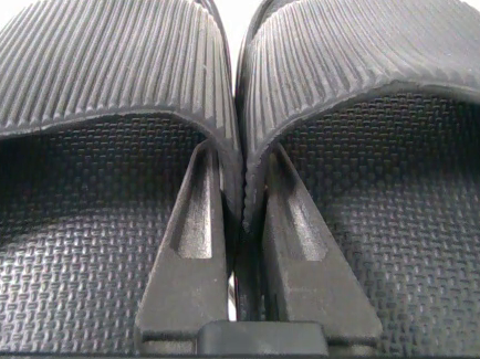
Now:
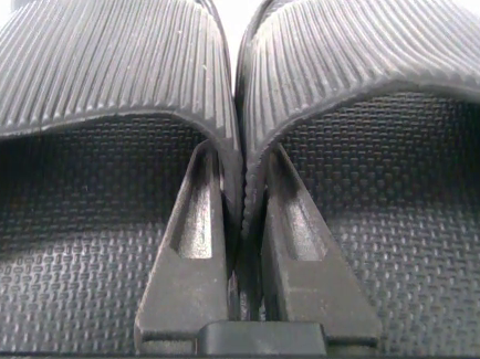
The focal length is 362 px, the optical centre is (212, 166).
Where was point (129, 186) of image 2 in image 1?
moved
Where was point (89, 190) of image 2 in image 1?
moved
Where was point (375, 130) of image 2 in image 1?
moved
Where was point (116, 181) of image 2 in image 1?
moved
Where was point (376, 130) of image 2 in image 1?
moved
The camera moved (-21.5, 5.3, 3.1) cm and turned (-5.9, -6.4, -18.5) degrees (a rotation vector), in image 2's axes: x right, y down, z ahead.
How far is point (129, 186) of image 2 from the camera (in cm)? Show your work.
Same point in image 1: it moved, so can't triangulate
Estimated depth ≈ 11.6 cm
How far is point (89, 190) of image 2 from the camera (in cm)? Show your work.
Same point in image 1: it moved, so can't triangulate
Estimated depth ≈ 11.4 cm
